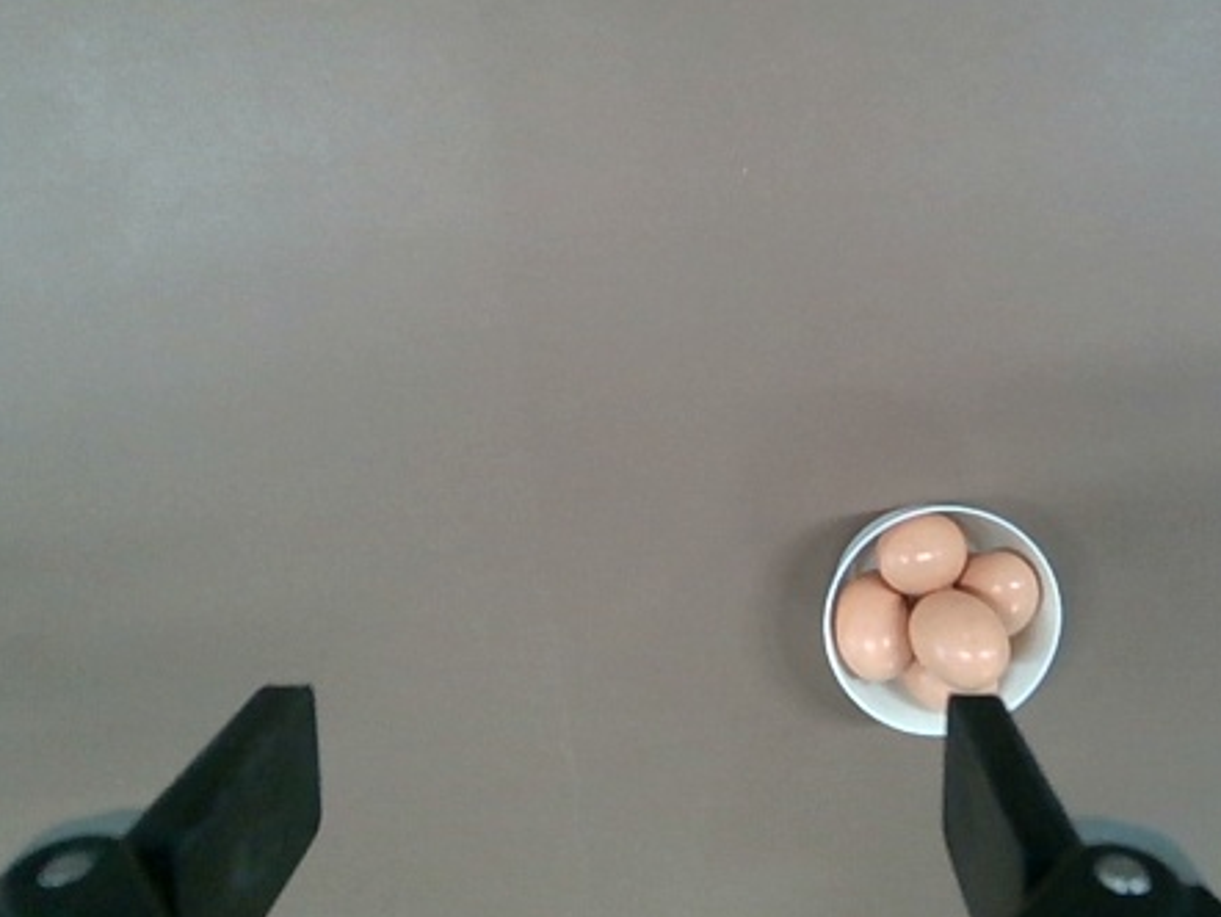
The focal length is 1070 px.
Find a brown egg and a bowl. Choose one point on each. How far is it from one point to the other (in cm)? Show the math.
Brown egg: at (921, 556), depth ≈ 52.2 cm
Bowl: at (990, 531), depth ≈ 54.8 cm
Difference in the image plane ≈ 4.1 cm
Depth difference = 54.8 - 52.2 = 2.6 cm
Total distance = √(difference in the image plane² + depth difference²) = √(4.1² + 2.6²) = 4.9 cm
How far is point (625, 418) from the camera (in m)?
0.558
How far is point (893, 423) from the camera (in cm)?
56.3
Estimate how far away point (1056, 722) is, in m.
0.582
